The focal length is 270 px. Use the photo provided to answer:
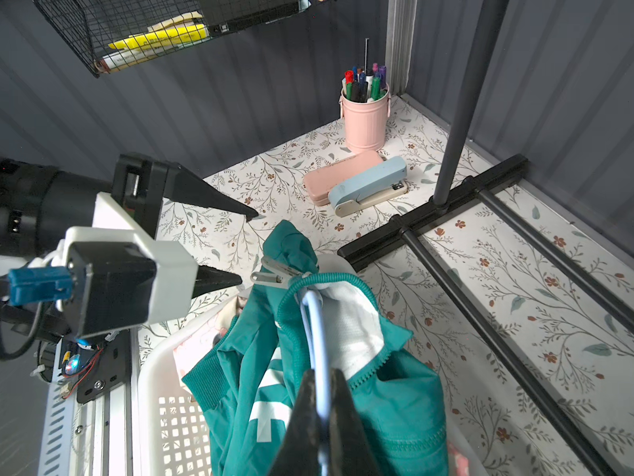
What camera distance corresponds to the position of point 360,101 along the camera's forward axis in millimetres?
507

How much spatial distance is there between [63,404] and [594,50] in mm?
873

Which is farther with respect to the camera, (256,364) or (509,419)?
(509,419)

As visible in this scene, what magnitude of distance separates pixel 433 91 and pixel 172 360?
0.727m

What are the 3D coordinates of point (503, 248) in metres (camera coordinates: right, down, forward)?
(0.304, 0.016, 0.421)

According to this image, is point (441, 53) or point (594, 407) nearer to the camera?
point (594, 407)

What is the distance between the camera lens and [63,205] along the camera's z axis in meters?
0.171

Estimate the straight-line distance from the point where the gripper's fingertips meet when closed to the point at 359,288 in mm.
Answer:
117

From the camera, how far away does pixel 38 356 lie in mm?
439

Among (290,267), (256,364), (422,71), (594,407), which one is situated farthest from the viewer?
(422,71)

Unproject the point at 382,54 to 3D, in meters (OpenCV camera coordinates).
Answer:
(0.170, -0.436, 0.668)

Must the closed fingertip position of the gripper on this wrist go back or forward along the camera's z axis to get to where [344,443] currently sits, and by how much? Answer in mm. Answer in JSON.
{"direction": "back", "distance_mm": 32}

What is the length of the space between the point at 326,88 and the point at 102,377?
27.00 inches

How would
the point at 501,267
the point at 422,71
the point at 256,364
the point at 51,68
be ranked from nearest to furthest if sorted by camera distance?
1. the point at 256,364
2. the point at 501,267
3. the point at 51,68
4. the point at 422,71

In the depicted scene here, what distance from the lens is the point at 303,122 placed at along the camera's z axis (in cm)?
69.9

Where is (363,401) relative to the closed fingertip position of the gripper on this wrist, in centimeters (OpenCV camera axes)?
(3.1, 6.4, 10.2)

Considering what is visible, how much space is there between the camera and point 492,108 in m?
0.520

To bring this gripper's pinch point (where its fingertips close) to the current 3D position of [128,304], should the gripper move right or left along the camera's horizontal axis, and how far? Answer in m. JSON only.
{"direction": "left", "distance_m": 0.087}

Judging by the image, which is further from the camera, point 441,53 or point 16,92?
point 441,53

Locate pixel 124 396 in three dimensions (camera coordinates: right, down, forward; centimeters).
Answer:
(-27.2, 20.9, 39.2)

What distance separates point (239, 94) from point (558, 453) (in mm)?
740

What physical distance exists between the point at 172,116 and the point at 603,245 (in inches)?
31.78

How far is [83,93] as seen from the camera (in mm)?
484

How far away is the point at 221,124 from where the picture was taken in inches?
24.28

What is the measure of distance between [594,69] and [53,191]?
2.008 feet

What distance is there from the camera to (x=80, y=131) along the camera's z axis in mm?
519

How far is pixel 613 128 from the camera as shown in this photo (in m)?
0.362
